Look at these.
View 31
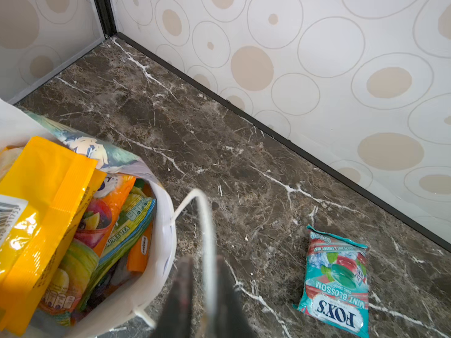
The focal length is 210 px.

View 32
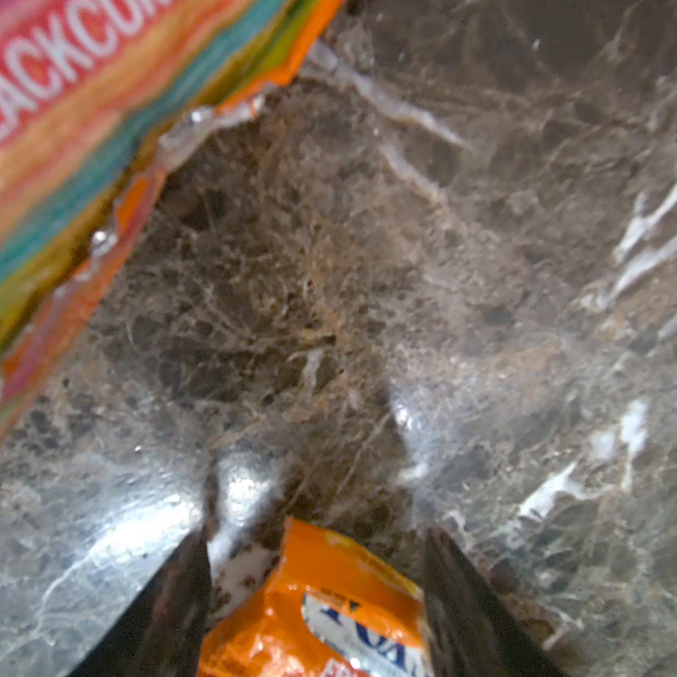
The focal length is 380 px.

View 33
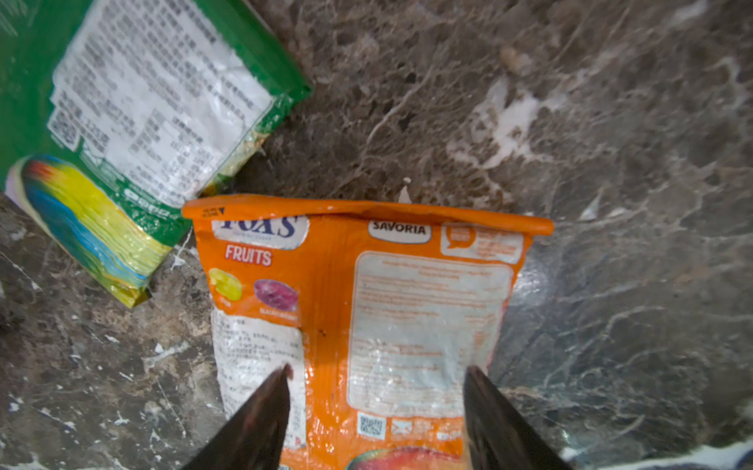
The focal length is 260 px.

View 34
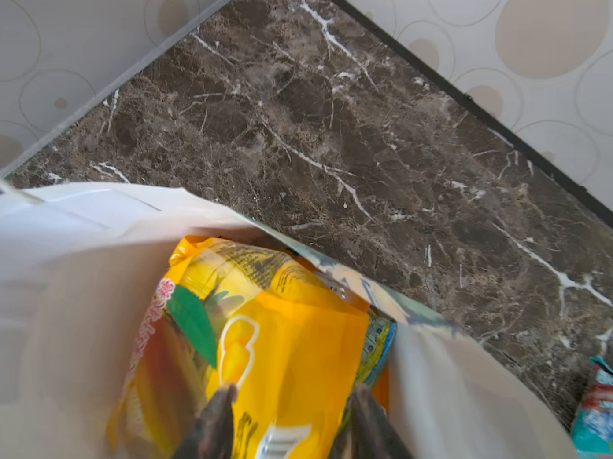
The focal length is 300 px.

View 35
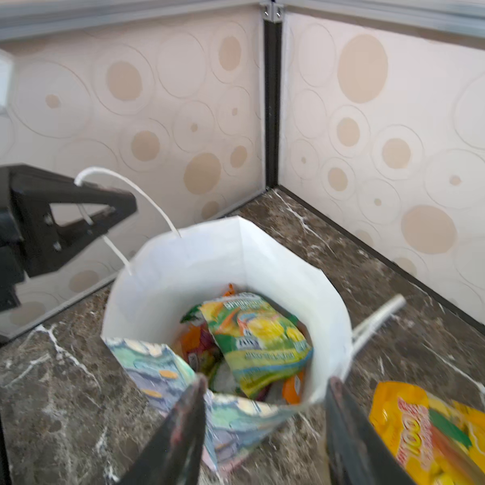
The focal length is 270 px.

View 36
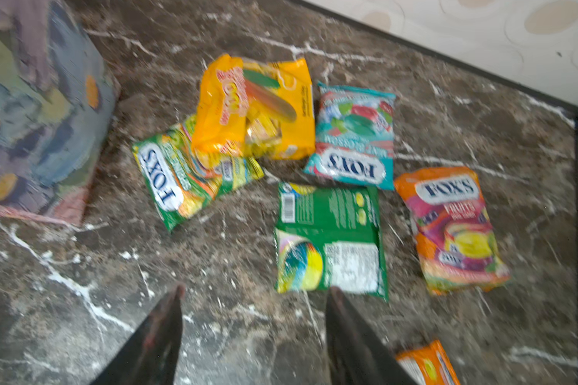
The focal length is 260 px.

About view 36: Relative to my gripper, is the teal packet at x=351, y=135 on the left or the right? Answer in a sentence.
With the gripper as reference, the teal packet at x=351, y=135 sits to the right.

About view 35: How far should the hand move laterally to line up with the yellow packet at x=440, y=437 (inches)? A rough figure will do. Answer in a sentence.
The off-center distance of the yellow packet at x=440, y=437 from the gripper centerline is 9 inches to the right.

